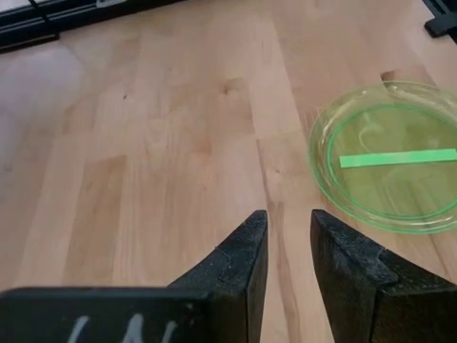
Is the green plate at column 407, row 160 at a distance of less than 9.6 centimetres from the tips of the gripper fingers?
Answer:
Nope
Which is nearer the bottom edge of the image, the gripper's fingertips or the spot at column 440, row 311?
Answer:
The spot at column 440, row 311
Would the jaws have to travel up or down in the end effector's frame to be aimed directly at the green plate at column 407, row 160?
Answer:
Down
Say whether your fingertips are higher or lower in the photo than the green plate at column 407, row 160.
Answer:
Lower
